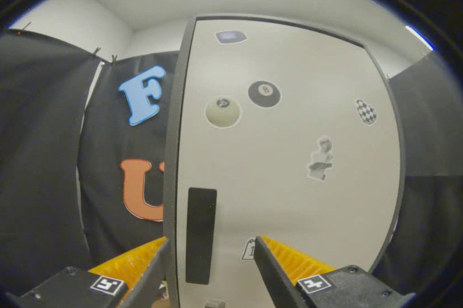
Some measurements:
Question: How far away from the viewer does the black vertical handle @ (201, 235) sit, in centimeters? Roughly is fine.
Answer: 23 cm

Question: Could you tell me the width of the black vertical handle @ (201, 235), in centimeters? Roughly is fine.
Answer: 4 cm

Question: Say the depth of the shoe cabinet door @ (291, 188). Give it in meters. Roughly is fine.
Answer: 0.21 m

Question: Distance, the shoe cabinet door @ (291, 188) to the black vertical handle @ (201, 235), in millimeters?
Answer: 136 mm

